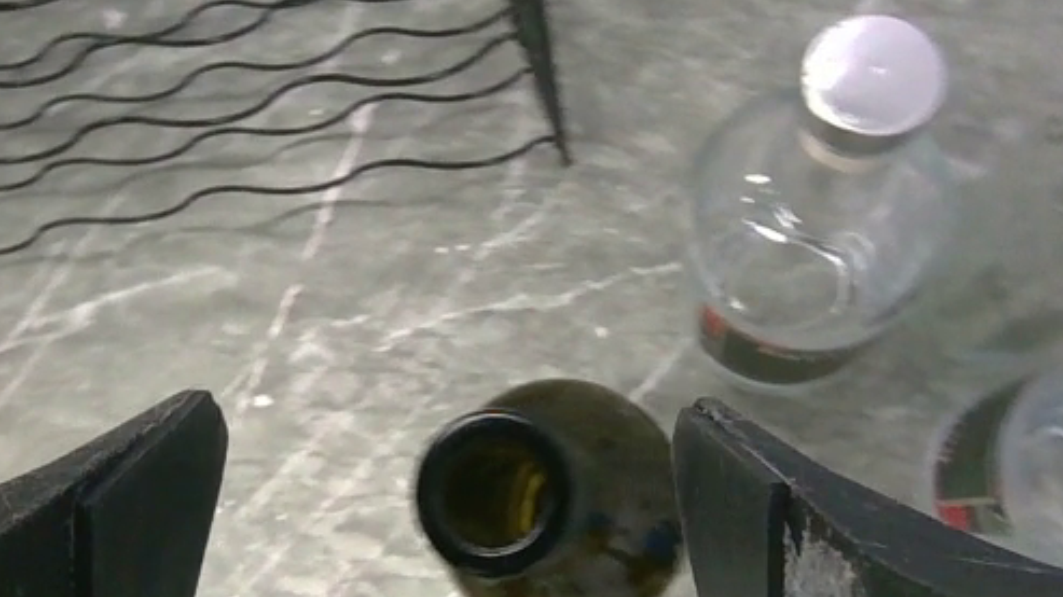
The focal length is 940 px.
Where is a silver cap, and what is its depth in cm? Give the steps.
Location: (874, 70)
Endpoints: (805, 105), (944, 59)
Size in the image = √((944 - 805)² + (105 - 59)²) = 146 px
Physical size ≈ 3.4 cm
Distance = focal length · physical size / size in the image = 940 · 3.4 / 146 = 21.9 cm
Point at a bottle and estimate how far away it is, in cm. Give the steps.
Location: (805, 261)
Endpoints: (738, 112), (910, 296)
Size in the image = √((910 - 738)² + (296 - 112)²) = 252 px
Physical size ≈ 8.4 cm
Distance = focal length · physical size / size in the image = 940 · 8.4 / 252 = 31.3 cm
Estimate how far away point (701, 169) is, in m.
0.34
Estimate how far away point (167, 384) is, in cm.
50.0
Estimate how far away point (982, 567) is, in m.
0.08
